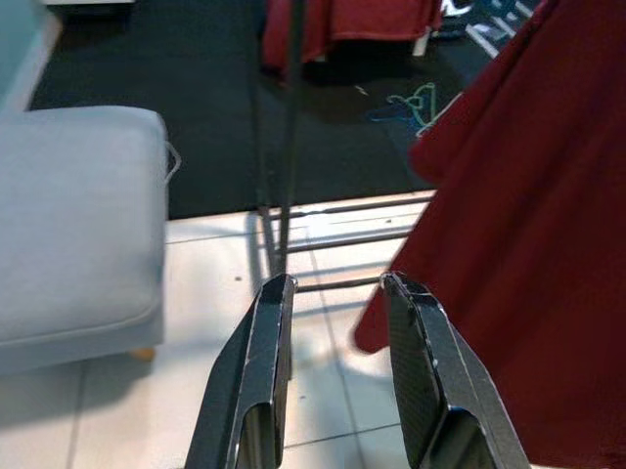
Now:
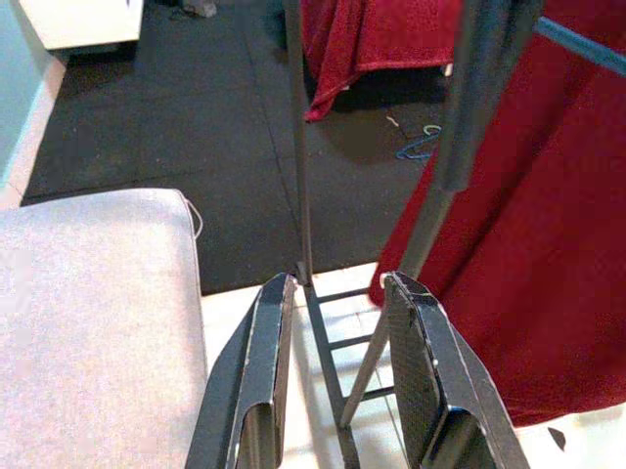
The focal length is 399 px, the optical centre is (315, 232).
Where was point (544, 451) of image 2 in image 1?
hidden
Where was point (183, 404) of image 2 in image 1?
[143, 249]
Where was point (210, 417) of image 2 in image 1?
on the gripper
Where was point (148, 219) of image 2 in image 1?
[127, 124]
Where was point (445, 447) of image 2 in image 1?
on the gripper
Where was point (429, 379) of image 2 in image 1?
on the gripper
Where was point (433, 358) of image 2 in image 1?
on the gripper
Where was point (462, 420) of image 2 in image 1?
on the gripper
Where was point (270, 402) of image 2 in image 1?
on the gripper
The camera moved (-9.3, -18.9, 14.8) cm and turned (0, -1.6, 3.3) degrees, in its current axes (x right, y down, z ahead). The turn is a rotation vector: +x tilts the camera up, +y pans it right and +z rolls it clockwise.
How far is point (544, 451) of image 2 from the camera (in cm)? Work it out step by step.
Match in image 1: hidden, so can't triangulate
Estimated depth ≈ 84.3 cm
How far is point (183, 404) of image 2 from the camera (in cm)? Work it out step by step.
Match in image 1: (143, 249)
Lens distortion: small
Corrected for the turn = (143, 249) rotated by (0, 1.6, -3.3) degrees = (157, 258)
Disparity in y = 258 − 404 = -146 px
Pixels from centre = 258 − 232 = 26 px
Depth = (focal length × move down − pixels from centre × move ahead) / disparity = (399 × (-18.9) − 26 × 14.8) / (-146) = (-7541.1 − 384.8) / (-146) = -7925.9 / (-146) = 54.3 cm
